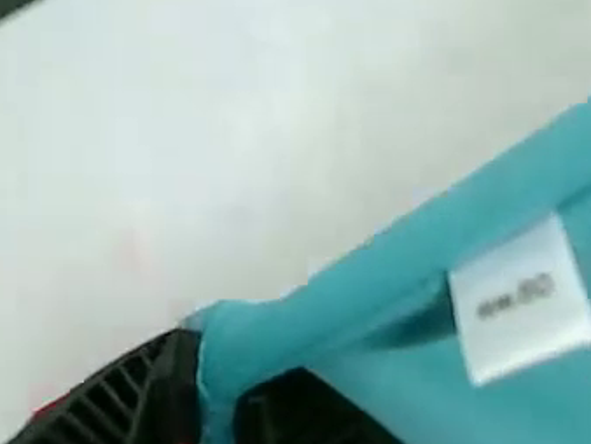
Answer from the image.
* **the point at (x=368, y=434) depth value:** 10.5 cm
* **camera depth of the point at (x=107, y=432):** 10.4 cm
* **the point at (x=375, y=367) depth from viewpoint:** 13.6 cm
* **depth reading for the point at (x=105, y=2):** 37.0 cm
* **the point at (x=499, y=84) distance to camera:** 29.4 cm
* **depth at the point at (x=46, y=86):** 36.9 cm
